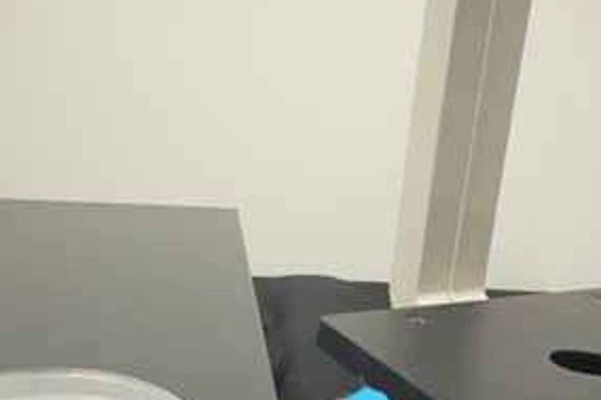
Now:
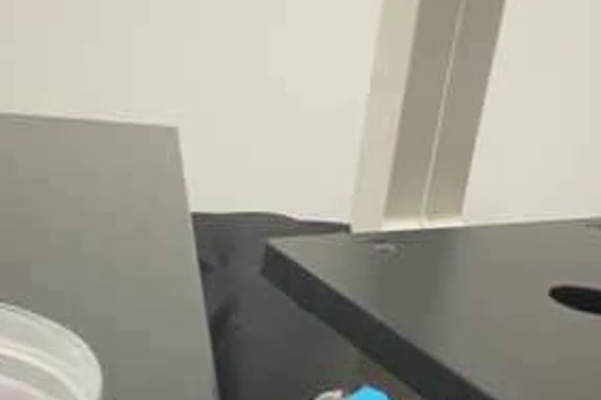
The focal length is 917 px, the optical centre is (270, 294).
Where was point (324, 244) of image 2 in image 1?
[368, 319]
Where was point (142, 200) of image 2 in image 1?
[213, 279]
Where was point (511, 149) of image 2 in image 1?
[545, 210]
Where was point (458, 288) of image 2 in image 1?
[475, 354]
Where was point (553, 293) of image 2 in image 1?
[552, 356]
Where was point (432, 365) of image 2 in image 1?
out of view
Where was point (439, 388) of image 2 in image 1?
out of view
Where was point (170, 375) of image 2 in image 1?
out of view
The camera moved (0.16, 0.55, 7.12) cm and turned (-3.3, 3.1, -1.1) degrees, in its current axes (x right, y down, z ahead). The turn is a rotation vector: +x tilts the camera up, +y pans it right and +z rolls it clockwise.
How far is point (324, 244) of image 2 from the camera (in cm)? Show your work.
Match in image 1: (368, 319)
Lens distortion: small
Without the rotation = (368, 319) rotated by (3.3, -3.1, 1.1) degrees = (318, 268)
Disparity in y = 268 - 244 = 24 px
Pixels from centre = 268 - 294 = -26 px
Depth = (focal length * move down - pixels from centre * move ahead) / disparity = (917 * 0.55 - (-26) * 7.12) / 24 = (504.35 - (-185.12)) / 24 = 689.47 / 24 = 28.7 cm
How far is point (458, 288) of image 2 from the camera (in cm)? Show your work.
Match in image 1: (475, 354)
Lens distortion: small
Without the rotation = (475, 354) rotated by (3.3, -3.1, 1.1) degrees = (422, 304)
Disparity in x = 422 - 458 = -36 px
Pixels from centre = 422 - 270 = 152 px
Depth = (focal length * move right - pixels from centre * move ahead) / disparity = (917 * 0.16 - 152 * 7.12) / (-36) = (146.72 - 1082.24) / (-36) = -935.52 / (-36) = 26.0 cm
